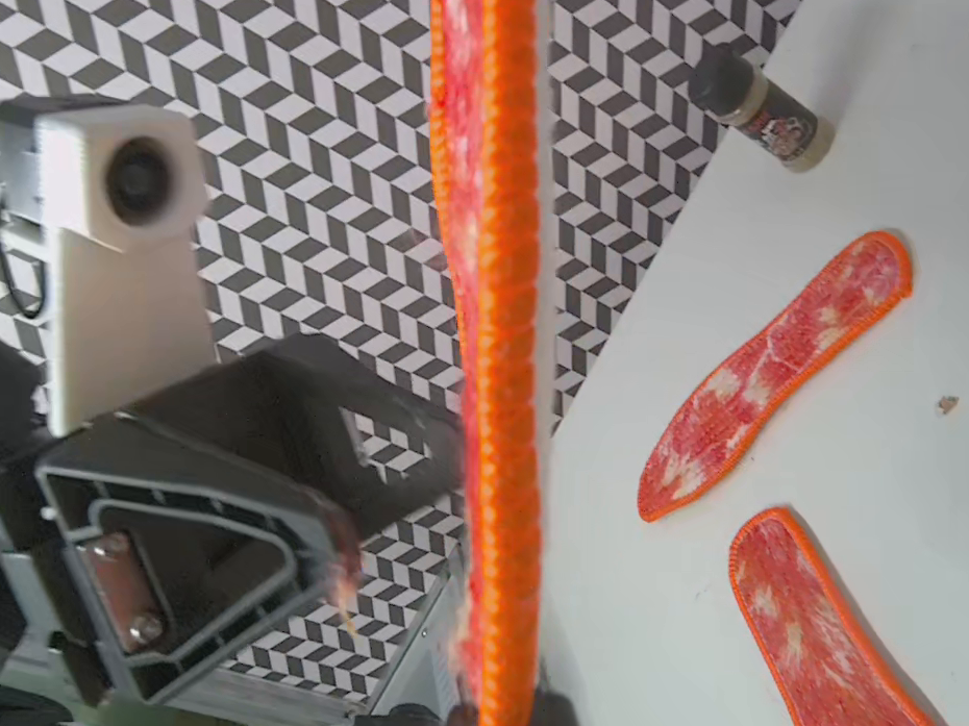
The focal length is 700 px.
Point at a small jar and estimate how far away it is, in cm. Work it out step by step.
Location: (750, 103)
Endpoints: (698, 66), (823, 154)
Apparent span = √((823 − 698)² + (154 − 66)²) = 153 px
True span ≈ 10.7 cm
Distance = focal length × true span / apparent span = 700 × 10.7 / 153 = 49.0 cm
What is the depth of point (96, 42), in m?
0.501
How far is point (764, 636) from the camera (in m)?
0.380
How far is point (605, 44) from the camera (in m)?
0.599
